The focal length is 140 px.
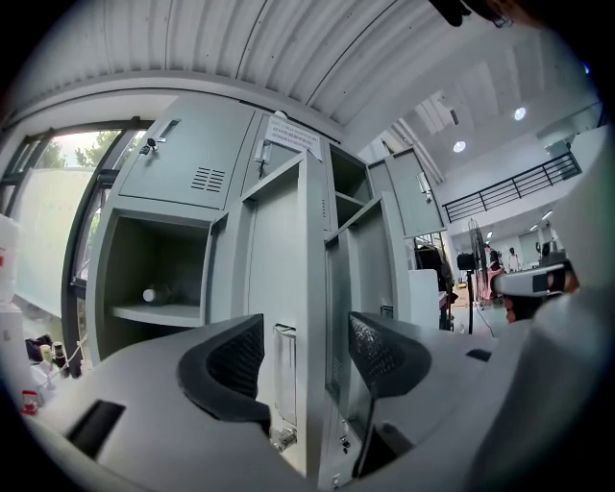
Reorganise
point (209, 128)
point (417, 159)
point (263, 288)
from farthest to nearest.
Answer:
point (417, 159) → point (209, 128) → point (263, 288)

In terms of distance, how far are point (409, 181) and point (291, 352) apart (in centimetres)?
72.1

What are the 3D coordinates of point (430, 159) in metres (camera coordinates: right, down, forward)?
(4.544, -3.142, 3.898)

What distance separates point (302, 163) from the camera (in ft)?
0.401

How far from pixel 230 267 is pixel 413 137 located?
18.412 feet

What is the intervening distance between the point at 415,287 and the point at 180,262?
1048 mm

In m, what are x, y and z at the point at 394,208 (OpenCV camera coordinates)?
(0.116, -0.050, 0.173)

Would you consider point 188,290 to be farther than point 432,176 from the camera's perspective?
No

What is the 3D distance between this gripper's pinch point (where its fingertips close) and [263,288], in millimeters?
60

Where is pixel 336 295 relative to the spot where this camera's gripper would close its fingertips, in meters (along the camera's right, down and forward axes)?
(0.068, 0.075, 0.247)

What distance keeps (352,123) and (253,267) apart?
186.1 centimetres

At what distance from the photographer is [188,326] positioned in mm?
207

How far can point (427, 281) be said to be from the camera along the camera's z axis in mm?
670

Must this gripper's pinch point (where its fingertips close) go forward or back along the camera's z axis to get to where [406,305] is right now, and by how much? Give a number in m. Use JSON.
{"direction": "forward", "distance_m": 0.032}

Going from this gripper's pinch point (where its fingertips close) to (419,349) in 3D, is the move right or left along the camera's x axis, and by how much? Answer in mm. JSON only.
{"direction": "right", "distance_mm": 32}

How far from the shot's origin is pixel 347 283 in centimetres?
27.2

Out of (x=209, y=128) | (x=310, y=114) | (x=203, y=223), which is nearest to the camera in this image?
(x=203, y=223)

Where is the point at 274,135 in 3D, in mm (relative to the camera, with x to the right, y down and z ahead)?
(-108, -363, 409)

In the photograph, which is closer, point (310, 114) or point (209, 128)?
point (209, 128)

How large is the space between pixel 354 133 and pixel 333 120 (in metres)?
0.307

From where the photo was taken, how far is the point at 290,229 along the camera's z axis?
13.7 cm

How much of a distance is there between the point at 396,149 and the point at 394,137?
0.445 metres

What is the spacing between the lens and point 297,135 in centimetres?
46.5

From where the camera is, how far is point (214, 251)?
0.251 m

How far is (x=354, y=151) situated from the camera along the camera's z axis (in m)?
1.465

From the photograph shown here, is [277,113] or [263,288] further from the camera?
[277,113]

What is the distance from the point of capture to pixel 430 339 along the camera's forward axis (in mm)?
39
